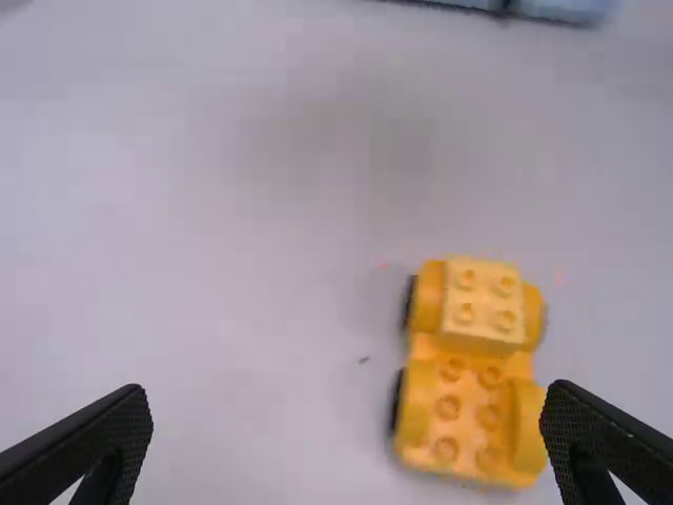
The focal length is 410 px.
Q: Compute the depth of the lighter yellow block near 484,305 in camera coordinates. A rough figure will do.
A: 16 cm
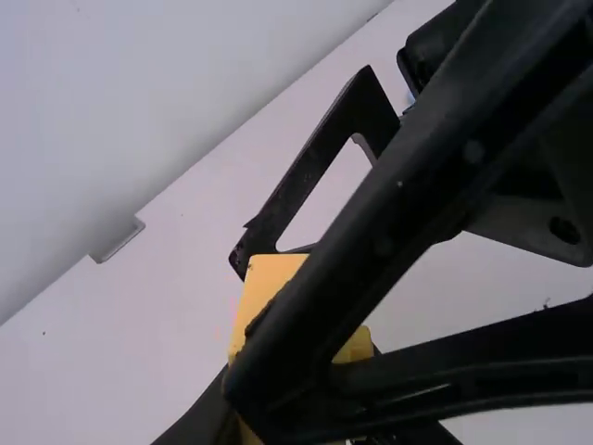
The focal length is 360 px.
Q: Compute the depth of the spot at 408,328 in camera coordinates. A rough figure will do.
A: 29 cm
